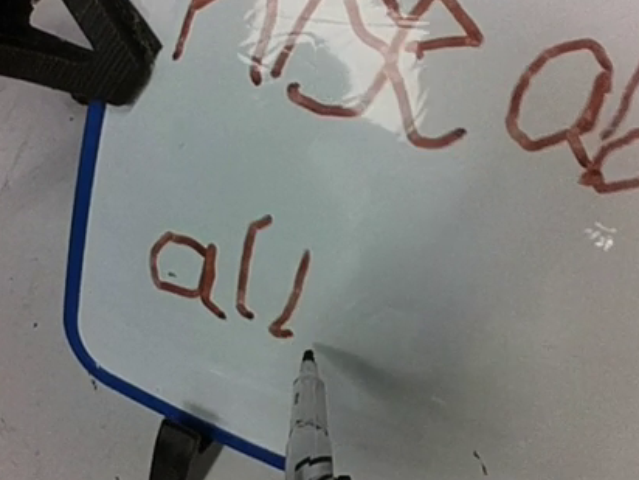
How far is the spot at pixel x=453, y=440 from me, looking through this camera, in cm? No need to be exact. Answer: 14
How far is the spot at pixel x=481, y=316 from me, looking through this camera, in cm? No need to be exact. Answer: 13
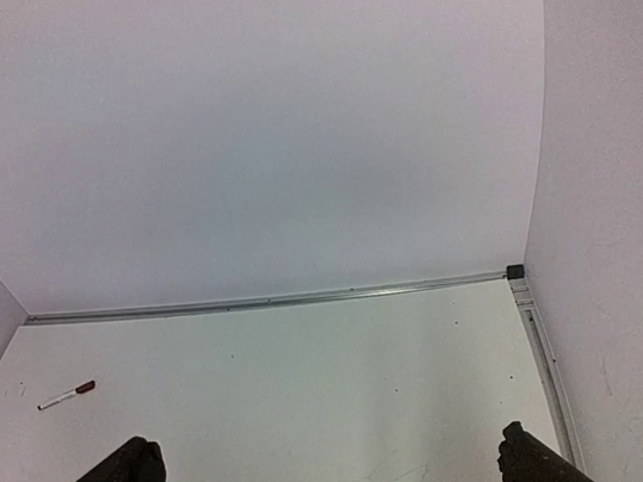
How far is the spot at pixel x=25, y=76 from me, looking through this camera, in cm? No need to be exact. Answer: 48
How far is the spot at pixel x=230, y=310 from me, looking through this camera, in cm? No need to be exact. Answer: 73
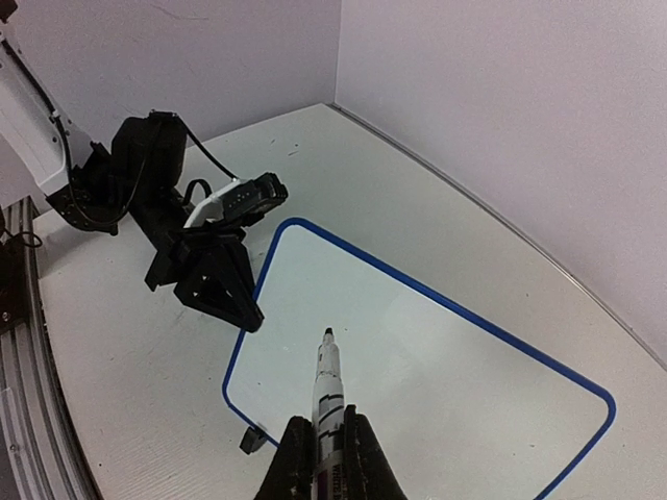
How far is the spot at pixel x=115, y=419 from me, looking through this camera, in cm? No need to be exact. Answer: 33
How far is the spot at pixel x=167, y=416 from me, looking through this camera, in cm? No need to be exact. Answer: 34
